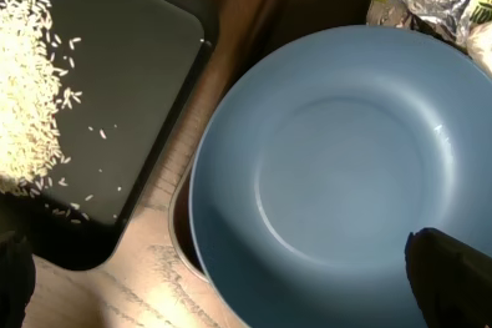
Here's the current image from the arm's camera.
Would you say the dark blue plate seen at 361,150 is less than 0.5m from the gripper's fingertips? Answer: Yes
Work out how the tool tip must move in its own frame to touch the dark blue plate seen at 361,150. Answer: 10cm to the right, 7cm down, 17cm forward
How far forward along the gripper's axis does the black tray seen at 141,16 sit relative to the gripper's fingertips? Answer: 20cm
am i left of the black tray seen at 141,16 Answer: No
